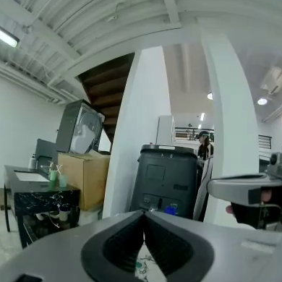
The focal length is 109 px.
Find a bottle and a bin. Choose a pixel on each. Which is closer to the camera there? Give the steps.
Bottle: at (62, 181), depth ≈ 78.8 cm
Bin: at (163, 179), depth ≈ 87.5 cm
Compare the depths: 78.8 < 87.5
Answer: bottle
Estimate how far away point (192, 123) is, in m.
5.69
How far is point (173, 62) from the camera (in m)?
3.54
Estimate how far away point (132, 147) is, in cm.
116.4
